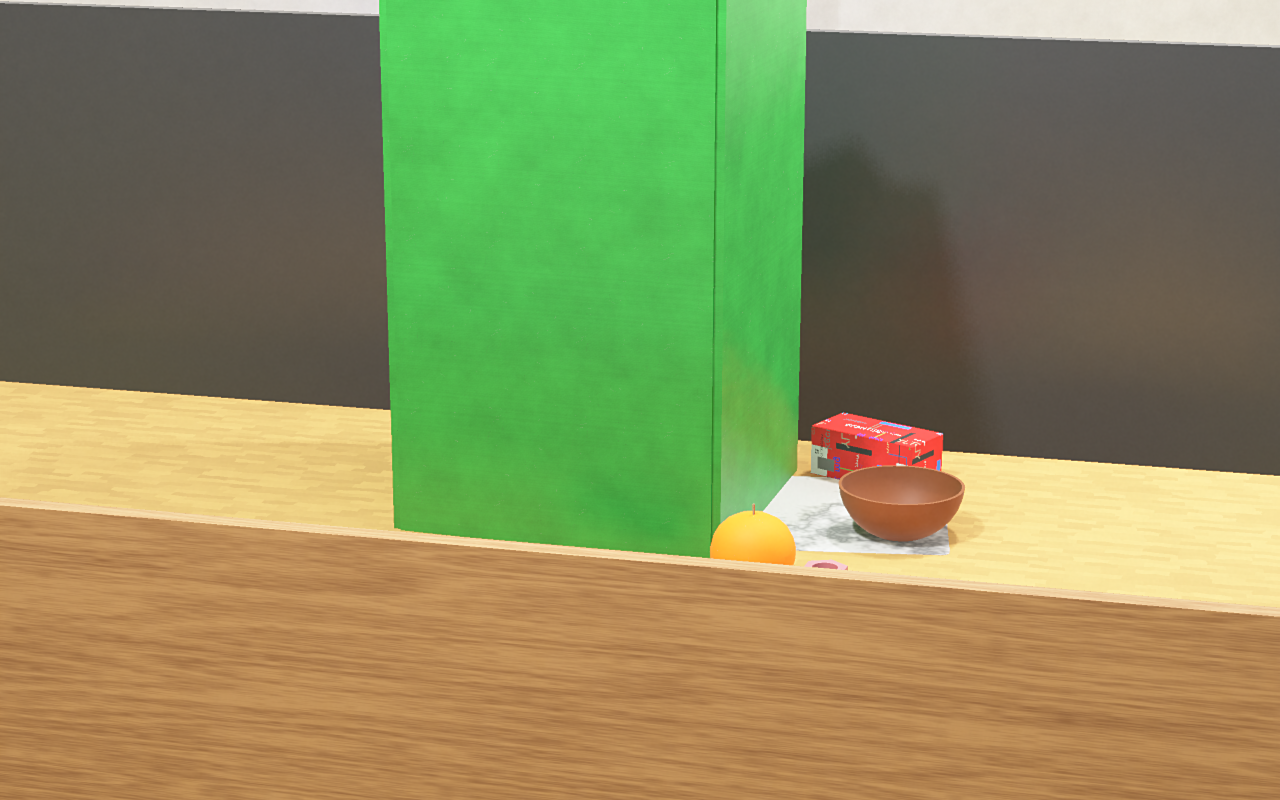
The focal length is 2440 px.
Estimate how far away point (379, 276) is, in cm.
309.8
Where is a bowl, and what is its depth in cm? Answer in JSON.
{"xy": [901, 500], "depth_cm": 249.8}
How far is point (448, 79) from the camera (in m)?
2.315
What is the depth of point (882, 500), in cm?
249.7
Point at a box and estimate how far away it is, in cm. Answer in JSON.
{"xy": [870, 445], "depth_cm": 258.4}
